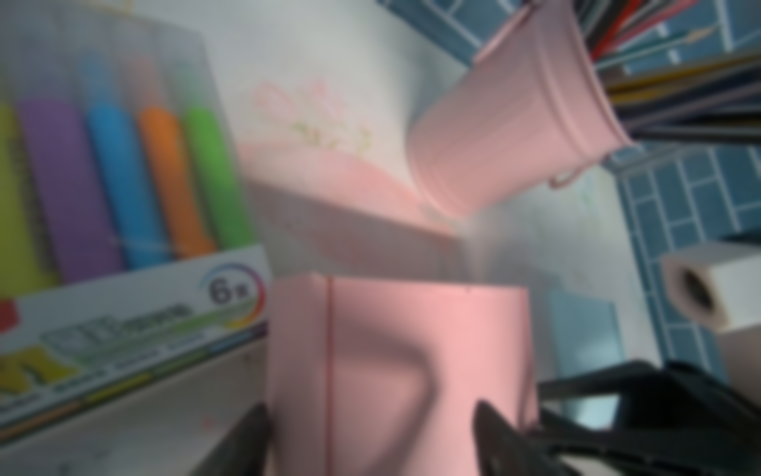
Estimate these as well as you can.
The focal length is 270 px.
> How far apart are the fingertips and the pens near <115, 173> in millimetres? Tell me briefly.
I estimate 128 millimeters.
